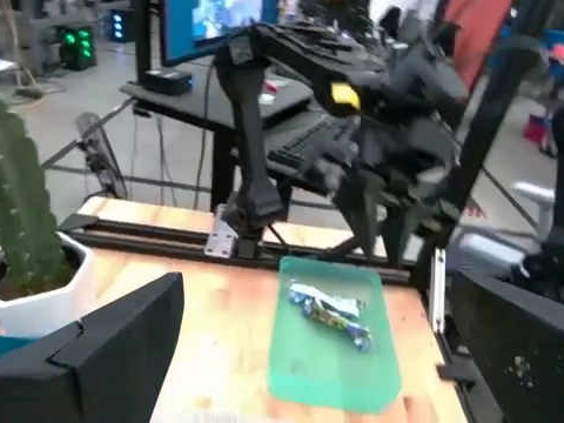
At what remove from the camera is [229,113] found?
1.151 metres

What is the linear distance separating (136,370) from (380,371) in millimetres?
605

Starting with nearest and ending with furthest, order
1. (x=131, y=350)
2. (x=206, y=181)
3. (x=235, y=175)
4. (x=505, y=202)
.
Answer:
(x=131, y=350)
(x=235, y=175)
(x=206, y=181)
(x=505, y=202)

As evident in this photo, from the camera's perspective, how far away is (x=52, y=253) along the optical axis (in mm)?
489

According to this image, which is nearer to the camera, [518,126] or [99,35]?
[518,126]

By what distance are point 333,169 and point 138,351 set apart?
329 millimetres

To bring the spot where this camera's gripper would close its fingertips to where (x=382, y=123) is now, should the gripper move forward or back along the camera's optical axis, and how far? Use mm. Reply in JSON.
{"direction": "forward", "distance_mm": 326}

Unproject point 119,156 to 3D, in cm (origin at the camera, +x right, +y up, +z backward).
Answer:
(-122.4, 41.1, -284.2)

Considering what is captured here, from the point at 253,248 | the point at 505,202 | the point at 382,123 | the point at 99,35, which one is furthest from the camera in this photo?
the point at 99,35

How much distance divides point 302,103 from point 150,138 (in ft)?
7.032

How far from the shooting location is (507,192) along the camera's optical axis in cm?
316.3

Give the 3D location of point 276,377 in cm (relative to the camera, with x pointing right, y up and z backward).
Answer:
(-0.8, -23.2, -52.7)

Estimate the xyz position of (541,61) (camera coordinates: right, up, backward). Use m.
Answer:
(0.377, 0.218, -0.553)

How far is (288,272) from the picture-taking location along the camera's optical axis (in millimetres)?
731

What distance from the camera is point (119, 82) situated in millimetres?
4293

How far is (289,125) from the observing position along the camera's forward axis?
50.52 inches

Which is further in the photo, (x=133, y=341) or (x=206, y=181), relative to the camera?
(x=206, y=181)

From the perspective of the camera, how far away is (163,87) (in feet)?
3.925

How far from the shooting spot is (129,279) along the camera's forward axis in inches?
27.62

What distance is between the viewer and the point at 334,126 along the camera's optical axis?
52.01 inches

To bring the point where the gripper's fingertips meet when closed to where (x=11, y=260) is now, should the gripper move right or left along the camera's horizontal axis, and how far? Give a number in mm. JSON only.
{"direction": "left", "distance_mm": 347}

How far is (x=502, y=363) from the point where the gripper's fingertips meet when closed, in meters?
0.049

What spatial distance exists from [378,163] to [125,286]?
513 mm

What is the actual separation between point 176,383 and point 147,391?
1.693 ft

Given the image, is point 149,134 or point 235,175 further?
point 149,134

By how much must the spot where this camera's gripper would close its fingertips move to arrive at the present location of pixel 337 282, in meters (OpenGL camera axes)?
(0.099, -0.118, -0.632)

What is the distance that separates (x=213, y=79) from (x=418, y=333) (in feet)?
3.657
